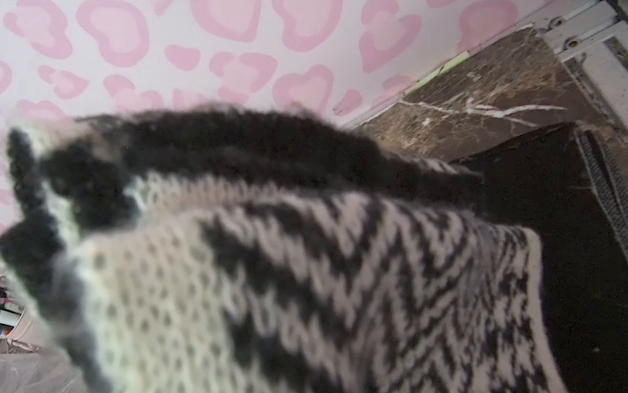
Estimate, in the real 3D scene, the distance from point <626, 322> to point <255, 90>. Answer in millimeters. Format: JSON
Answer:
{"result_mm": 379}
From where this photo was taken, how far away is point <54, 60>? Answer in millimeters. Format: JSON
Answer:
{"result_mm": 406}
How far is point <626, 322> from where the picture was taken? Answer in millimeters. Format: JSON
Answer:
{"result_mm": 272}
